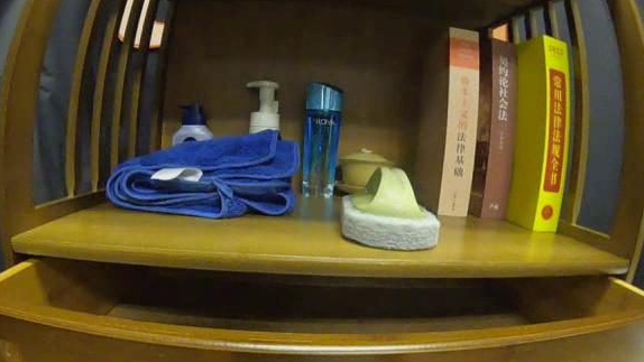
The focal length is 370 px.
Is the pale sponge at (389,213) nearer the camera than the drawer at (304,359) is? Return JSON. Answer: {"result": false}
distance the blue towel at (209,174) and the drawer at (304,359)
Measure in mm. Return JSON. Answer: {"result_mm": 276}
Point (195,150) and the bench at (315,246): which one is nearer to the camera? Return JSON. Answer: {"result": "bench at (315,246)"}
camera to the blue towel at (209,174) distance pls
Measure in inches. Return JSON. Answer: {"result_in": 14.7}
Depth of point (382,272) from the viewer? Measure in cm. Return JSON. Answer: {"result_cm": 25.0}
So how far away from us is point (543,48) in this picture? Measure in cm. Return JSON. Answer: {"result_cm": 39.6}
